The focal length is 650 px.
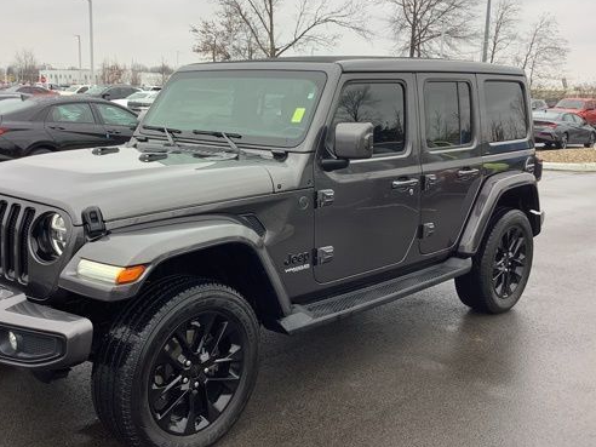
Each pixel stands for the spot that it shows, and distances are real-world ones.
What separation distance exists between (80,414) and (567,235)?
7.37 metres

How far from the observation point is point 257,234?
3.36 meters

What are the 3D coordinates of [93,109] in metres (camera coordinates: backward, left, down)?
(-10.82, 3.47, -1.94)

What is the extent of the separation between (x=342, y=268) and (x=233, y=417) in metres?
1.12

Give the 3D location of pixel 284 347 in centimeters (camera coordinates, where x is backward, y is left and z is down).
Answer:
(-464, 10, 89)

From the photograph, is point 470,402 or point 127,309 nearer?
point 127,309

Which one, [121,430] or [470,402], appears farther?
[470,402]

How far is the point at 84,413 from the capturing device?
3.54m

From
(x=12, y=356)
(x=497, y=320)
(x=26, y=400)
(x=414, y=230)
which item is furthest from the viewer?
(x=497, y=320)

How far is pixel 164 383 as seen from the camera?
10.2ft

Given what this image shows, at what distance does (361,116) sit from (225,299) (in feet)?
5.10

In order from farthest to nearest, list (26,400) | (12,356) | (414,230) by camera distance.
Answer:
1. (414,230)
2. (26,400)
3. (12,356)

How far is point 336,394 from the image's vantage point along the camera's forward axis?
3.94 meters

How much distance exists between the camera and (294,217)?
11.7ft

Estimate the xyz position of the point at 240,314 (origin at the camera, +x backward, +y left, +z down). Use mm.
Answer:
(-3225, 289, 455)

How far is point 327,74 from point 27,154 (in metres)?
7.40

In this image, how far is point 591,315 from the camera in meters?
5.65

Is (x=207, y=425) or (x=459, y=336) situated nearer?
(x=207, y=425)

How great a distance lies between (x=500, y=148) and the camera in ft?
17.2

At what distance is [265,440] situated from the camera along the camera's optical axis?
3.37 meters

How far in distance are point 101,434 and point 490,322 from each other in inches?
128

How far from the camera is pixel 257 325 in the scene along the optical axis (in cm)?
337

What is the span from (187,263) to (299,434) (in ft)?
3.58
